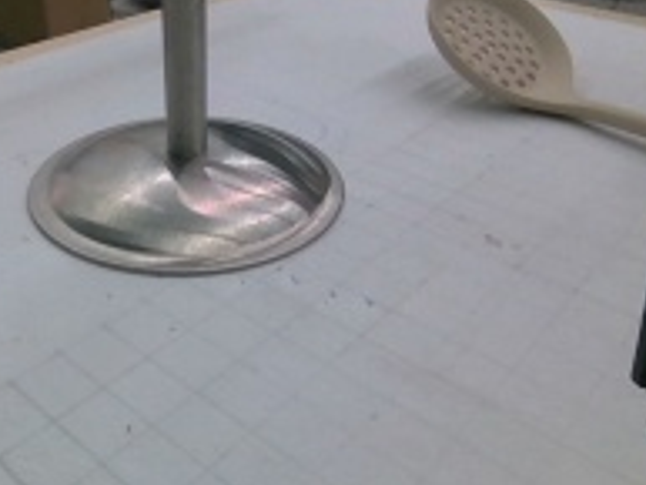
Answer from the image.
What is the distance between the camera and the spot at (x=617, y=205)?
around 36.2 centimetres
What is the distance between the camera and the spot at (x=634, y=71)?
around 52.5 centimetres
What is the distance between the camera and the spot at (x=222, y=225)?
around 31.2 centimetres
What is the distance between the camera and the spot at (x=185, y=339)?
around 25.8 centimetres
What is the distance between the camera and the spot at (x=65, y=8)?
around 218.1 centimetres
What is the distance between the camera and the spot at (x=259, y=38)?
around 54.3 centimetres
